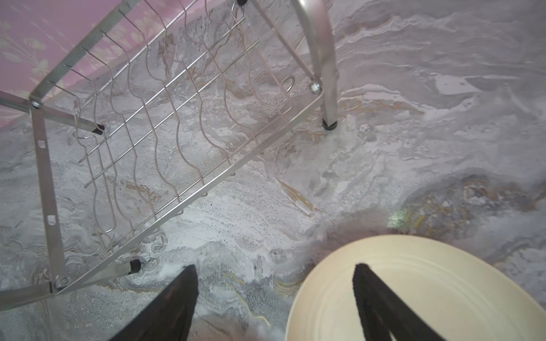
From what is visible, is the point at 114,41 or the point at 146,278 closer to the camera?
the point at 146,278

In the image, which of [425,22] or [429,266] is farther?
[425,22]

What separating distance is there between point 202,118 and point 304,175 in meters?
0.165

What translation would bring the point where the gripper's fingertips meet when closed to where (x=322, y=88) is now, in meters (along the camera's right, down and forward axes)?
(0.036, -0.104, 0.047)

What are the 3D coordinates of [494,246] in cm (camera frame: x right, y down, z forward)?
(18.7, 6.3, 16.2)

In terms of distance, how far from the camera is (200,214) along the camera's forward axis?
0.248 m

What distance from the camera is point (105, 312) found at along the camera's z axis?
264mm

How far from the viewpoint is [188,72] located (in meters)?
0.291

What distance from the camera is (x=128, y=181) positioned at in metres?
0.293

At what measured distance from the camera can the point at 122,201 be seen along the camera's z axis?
29.0 cm

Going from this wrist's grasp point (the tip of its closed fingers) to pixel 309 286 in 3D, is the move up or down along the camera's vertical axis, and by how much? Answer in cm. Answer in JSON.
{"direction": "down", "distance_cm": 5.3}

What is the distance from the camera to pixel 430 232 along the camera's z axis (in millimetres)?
177

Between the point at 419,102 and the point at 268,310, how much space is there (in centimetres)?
25.7

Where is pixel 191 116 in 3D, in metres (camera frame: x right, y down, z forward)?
(-0.121, -0.069, 0.280)

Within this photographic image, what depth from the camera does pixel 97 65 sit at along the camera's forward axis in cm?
37.7

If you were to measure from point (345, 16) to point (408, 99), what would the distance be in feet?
0.408

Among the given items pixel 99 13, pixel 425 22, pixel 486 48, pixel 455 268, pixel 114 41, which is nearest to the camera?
pixel 455 268

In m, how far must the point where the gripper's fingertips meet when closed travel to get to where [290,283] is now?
0.129

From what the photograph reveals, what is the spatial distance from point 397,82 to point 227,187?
224 mm

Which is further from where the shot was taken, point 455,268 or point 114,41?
point 114,41

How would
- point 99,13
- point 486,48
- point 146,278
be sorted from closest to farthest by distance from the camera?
point 486,48, point 146,278, point 99,13

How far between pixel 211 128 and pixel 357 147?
0.189m

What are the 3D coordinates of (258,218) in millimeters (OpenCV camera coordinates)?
(-18, 57, 225)

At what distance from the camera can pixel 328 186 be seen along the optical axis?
0.686 feet

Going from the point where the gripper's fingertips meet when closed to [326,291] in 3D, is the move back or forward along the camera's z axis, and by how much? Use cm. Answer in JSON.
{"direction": "forward", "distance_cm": 9.3}

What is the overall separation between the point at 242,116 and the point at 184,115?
0.316 ft

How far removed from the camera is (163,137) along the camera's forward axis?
289 mm
